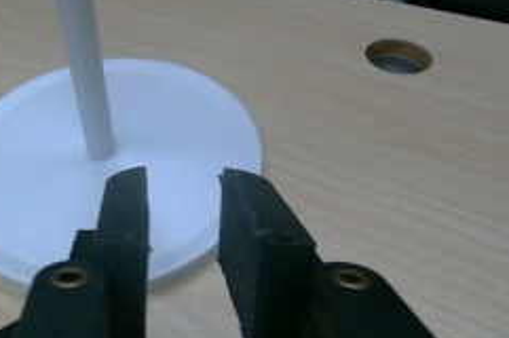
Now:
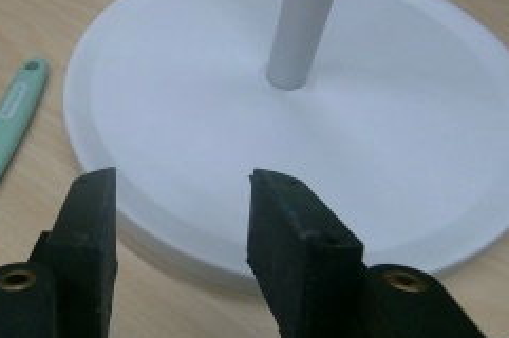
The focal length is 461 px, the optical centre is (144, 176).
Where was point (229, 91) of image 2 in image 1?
[61, 165]
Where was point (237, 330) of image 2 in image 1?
hidden
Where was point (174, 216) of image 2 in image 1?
[11, 255]
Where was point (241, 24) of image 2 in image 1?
[79, 114]
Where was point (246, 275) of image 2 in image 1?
hidden
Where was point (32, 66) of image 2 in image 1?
out of view
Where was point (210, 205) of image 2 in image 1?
[36, 245]
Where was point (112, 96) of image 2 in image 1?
out of view
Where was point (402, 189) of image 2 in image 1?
[161, 222]
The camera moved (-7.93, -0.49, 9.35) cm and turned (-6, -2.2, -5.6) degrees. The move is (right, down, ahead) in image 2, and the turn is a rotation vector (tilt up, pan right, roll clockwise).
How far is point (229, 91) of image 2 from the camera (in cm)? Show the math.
Same point in image 1: (61, 165)
Lens distortion: small
With the camera's turn undone = (61, 165) rotated by (6, 2.2, 5.6) degrees = (82, 109)
Shift in x = 82 - 229 = -147 px
Pixels from centre = 82 - 144 = -62 px
Depth = (focal length × move right - pixels from centre × move ahead) / shift = (461 × (-7.93) - (-62) × 9.35) / (-147) = (-3655.73 - (-579.7)) / (-147) = -3076.03 / (-147) = 20.9 cm
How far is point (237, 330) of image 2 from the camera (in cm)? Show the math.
Same point in image 1: hidden, so can't triangulate
Estimated depth ≈ 15.7 cm
